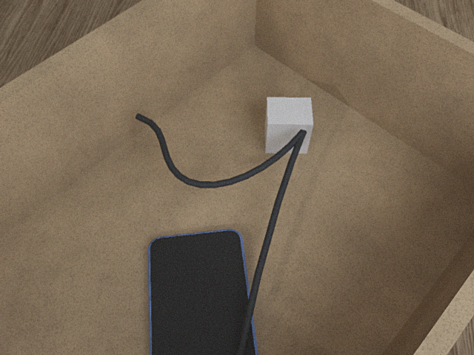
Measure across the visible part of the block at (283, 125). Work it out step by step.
True size ≈ 3.9 cm
Edge pixels: (265, 125), (312, 125)
Apparent size = 312 − 265 = 47 px
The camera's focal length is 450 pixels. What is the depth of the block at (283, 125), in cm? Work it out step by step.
Depth = focal length × true size ÷ apparent size = 450 × 3.9 ÷ 47 = 37.3 cm
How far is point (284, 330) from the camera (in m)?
0.331
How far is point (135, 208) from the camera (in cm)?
38.4
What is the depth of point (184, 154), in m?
0.413
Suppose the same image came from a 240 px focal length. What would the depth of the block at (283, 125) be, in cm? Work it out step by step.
Depth = focal length × true size ÷ apparent size = 240 × 3.9 ÷ 47 = 19.9 cm
